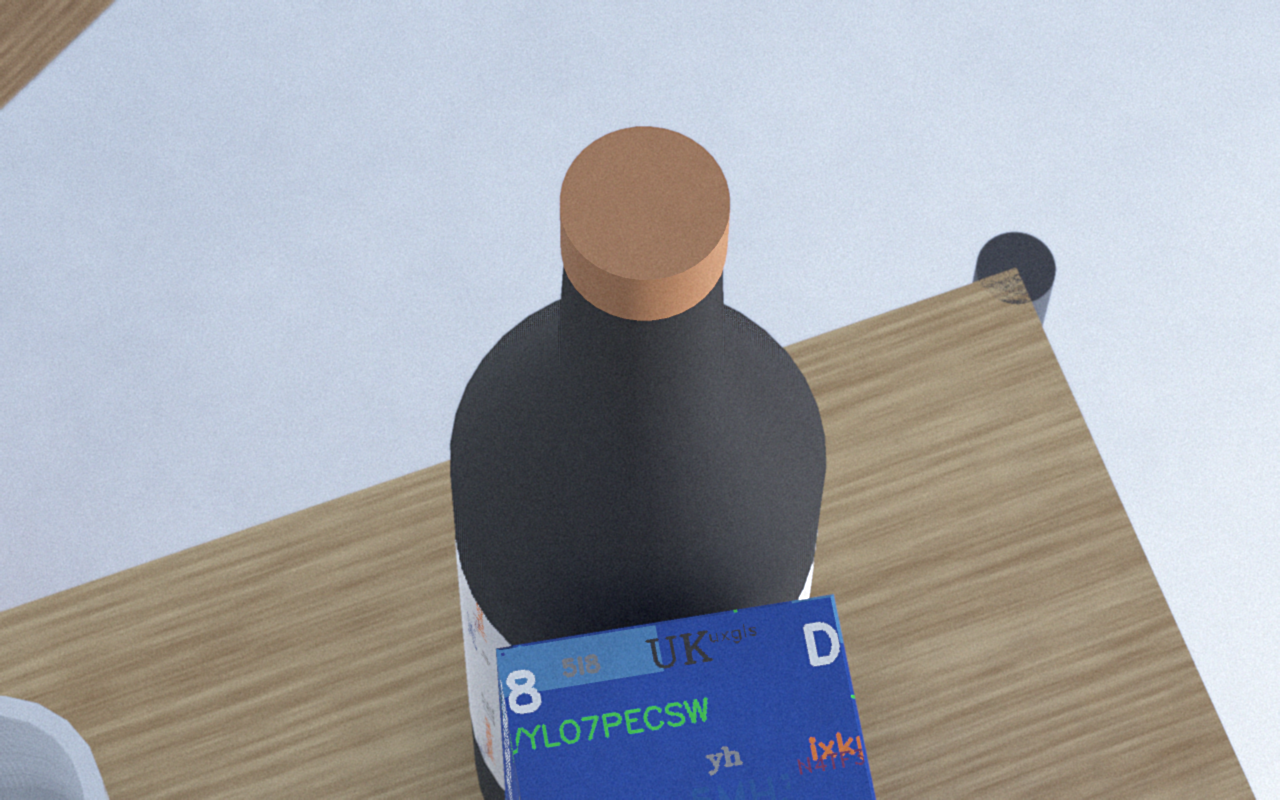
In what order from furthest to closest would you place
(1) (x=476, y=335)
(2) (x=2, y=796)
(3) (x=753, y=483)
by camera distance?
(1) (x=476, y=335)
(2) (x=2, y=796)
(3) (x=753, y=483)

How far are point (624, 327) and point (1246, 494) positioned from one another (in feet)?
2.634

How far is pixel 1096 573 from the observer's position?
0.994m

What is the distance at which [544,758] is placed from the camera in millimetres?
756

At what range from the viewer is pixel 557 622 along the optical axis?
2.606 feet

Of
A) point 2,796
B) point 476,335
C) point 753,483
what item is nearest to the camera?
point 753,483

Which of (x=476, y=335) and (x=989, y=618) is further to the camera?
(x=476, y=335)

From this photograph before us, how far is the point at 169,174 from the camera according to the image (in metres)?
1.530

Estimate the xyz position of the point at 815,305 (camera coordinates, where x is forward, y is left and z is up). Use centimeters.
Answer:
(151.1, -6.6, 3.6)

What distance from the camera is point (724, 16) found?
1.559 m

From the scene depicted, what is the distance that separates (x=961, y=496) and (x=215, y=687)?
192mm

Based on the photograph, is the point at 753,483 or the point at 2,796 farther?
the point at 2,796

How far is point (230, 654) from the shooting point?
983 millimetres

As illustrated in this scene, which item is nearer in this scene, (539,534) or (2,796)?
(539,534)

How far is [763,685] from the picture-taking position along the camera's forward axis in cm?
76.2

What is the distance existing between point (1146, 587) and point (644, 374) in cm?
29.6

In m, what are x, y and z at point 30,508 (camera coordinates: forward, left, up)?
(1.475, 0.225, -0.040)

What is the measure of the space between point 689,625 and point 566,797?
0.042 metres

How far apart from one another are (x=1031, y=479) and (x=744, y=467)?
0.246m

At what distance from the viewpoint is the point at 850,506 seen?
1001mm

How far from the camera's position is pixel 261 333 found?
1.504 m

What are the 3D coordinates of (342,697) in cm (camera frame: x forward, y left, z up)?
(97.9, 7.3, -7.3)

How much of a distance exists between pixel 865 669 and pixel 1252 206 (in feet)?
1.939
